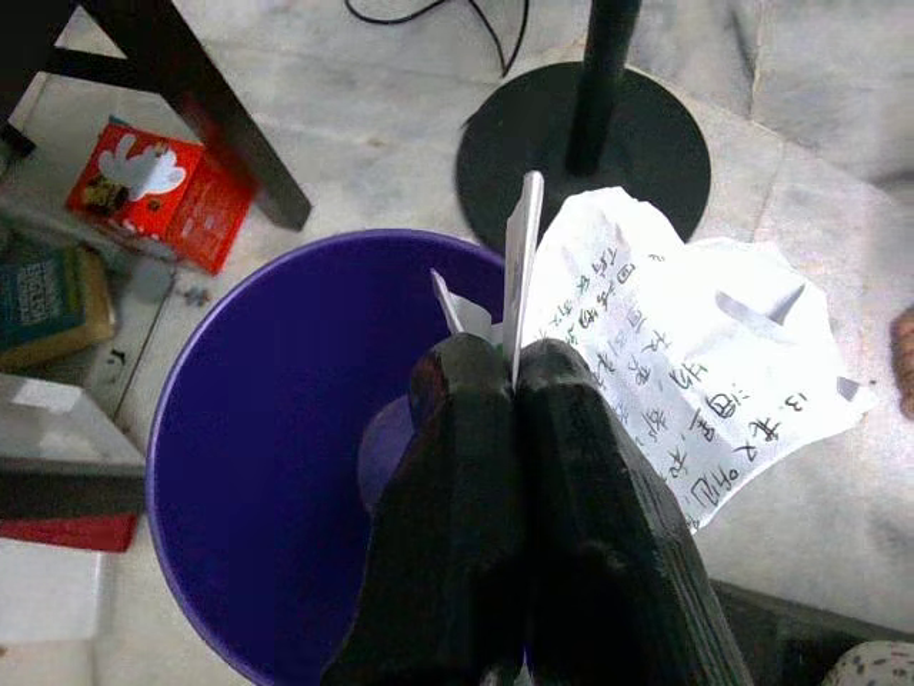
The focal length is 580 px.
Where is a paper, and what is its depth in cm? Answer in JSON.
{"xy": [706, 343], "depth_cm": 12.0}
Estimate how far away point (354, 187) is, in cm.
72.1
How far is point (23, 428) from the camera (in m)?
0.61
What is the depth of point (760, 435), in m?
0.11
